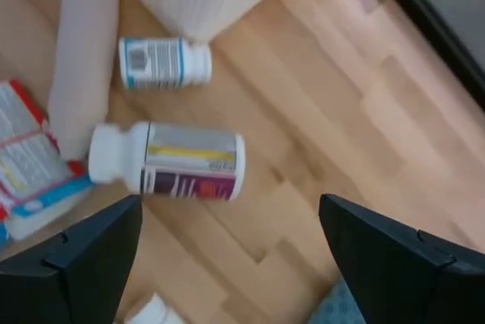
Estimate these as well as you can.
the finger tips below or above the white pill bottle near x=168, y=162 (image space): Below.
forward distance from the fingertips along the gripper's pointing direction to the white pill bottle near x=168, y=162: 0.128 m.
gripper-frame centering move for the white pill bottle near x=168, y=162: Left: 0.045 m / down: 0.029 m.
